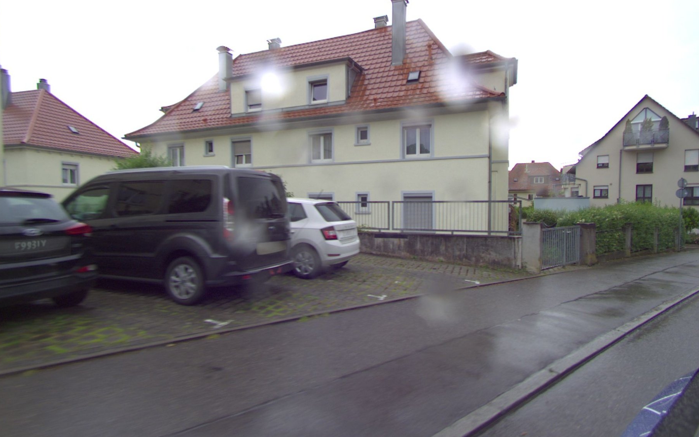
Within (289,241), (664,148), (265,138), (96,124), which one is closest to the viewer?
(289,241)

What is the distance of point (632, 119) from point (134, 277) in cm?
4057

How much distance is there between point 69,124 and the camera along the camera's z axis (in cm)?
2707

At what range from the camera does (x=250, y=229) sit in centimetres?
508

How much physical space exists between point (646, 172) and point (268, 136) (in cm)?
3429

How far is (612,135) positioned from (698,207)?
30.0ft

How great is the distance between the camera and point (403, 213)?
602 inches

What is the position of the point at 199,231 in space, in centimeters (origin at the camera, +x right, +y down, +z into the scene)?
(-194, 15, 494)

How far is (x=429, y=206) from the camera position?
49.3 feet

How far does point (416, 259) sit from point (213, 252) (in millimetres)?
6187

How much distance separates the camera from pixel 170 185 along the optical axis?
520cm

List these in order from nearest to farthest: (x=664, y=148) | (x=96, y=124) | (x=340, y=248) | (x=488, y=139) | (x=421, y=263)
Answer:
(x=340, y=248)
(x=421, y=263)
(x=488, y=139)
(x=96, y=124)
(x=664, y=148)

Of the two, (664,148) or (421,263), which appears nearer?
(421,263)

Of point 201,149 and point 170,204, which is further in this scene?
point 201,149

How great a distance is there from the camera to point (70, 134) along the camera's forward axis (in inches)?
1032

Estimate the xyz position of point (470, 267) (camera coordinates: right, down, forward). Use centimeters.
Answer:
(291, 113, 921)

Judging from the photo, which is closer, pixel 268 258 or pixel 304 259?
pixel 268 258

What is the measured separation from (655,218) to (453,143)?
8.50m

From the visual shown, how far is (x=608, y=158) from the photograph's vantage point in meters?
35.9

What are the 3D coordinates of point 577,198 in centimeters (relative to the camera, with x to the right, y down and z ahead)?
(1959, -166, 3298)

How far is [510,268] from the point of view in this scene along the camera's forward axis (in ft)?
31.1

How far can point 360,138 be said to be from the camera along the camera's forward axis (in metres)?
16.0

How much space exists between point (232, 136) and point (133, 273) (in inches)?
553
